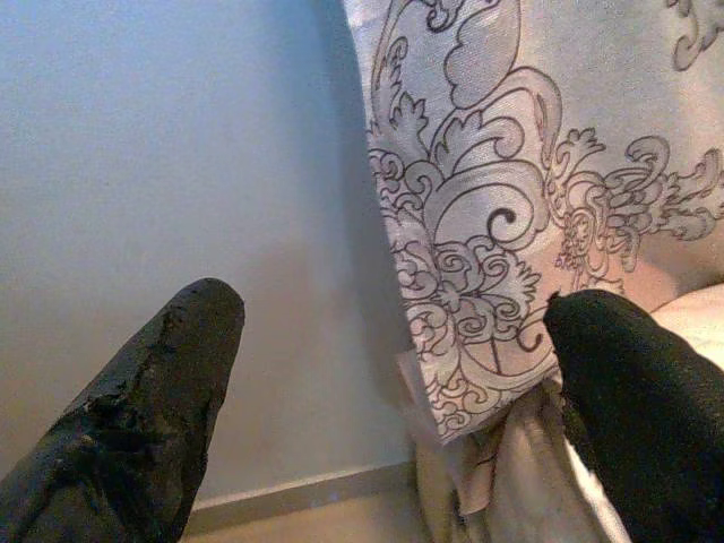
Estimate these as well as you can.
[INFO] camera-to-patterned curtain @ (x=509, y=204) distance (cm): 25.2
[INFO] nearest pick (the surface at (x=692, y=410), the surface at (x=339, y=263)): surface at (x=692, y=410)
[INFO] distance camera to the surface at (x=317, y=379) (cm): 62.4
[INFO] lens-to-surface at (x=430, y=86) distance (cm): 23.1
